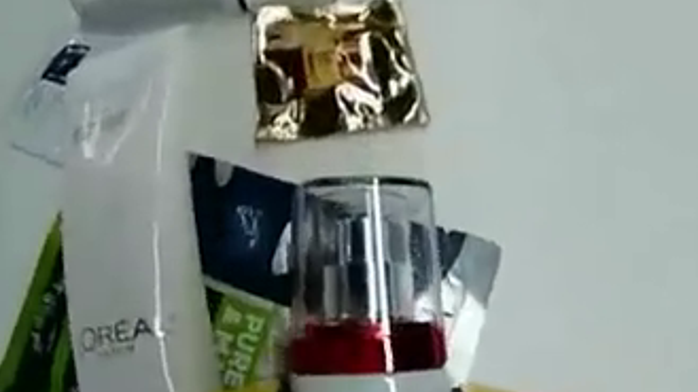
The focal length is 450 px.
(1) Could you tell me the width of the gold sachet?
Solution: 63 mm
(2) Tell me the distance from the camera to the gold sachet.
Solution: 168 mm
